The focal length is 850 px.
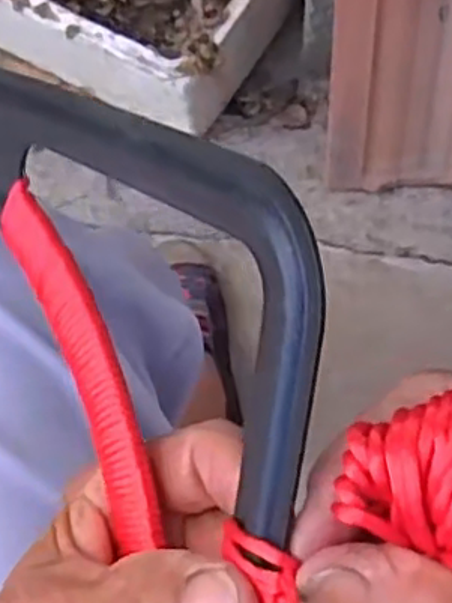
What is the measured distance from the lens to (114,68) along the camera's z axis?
2.871ft

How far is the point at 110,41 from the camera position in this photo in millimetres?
862

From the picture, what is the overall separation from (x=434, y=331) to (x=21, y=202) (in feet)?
2.026

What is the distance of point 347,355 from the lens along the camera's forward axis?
81.0 cm

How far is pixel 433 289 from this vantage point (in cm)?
83.5

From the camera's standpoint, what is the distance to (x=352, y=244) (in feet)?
2.924

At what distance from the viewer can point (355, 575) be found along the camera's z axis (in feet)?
0.535

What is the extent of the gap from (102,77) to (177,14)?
100mm

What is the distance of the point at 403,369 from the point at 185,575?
0.628 meters

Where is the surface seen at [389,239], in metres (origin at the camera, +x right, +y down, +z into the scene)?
(0.172, -0.062, 0.882)

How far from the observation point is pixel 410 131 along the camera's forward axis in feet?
2.820

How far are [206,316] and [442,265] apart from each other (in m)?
0.251

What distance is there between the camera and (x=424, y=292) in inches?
32.70

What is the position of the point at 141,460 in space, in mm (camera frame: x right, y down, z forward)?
(-21, 41, 217)

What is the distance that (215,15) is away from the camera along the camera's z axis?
0.872 m

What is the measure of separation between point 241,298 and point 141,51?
0.845ft

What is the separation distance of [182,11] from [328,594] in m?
0.802

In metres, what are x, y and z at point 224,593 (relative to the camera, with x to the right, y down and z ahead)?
(0.000, 0.062, 0.174)
